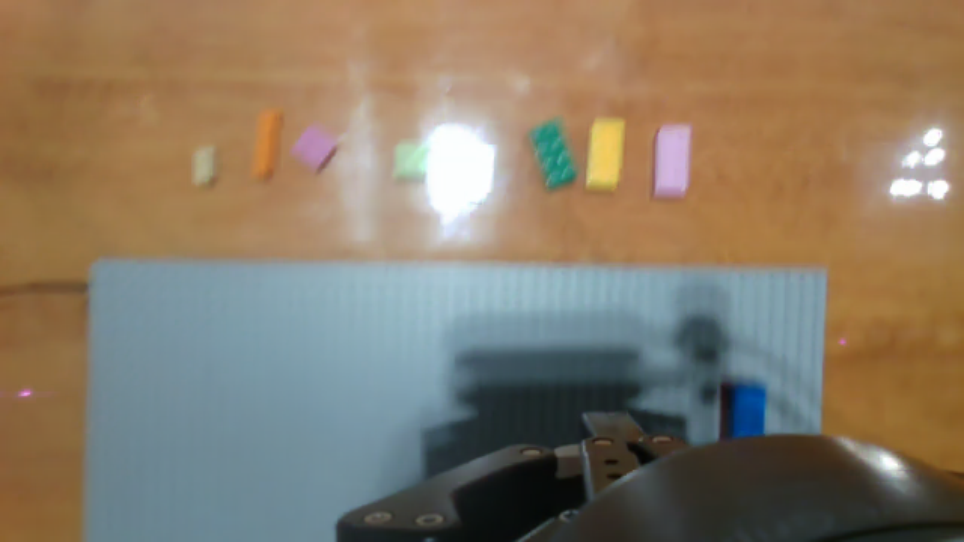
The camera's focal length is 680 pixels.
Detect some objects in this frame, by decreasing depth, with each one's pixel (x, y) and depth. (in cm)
pink toy brick: [672, 142], 35.3 cm
gray baseplate: [237, 401], 35.2 cm
green toy brick: [555, 158], 35.2 cm
yellow toy brick: [607, 134], 35.1 cm
light green toy brick: [410, 157], 35.0 cm
blue toy brick: [749, 401], 34.7 cm
orange toy brick: [270, 121], 34.7 cm
pink toy brick: [315, 146], 34.5 cm

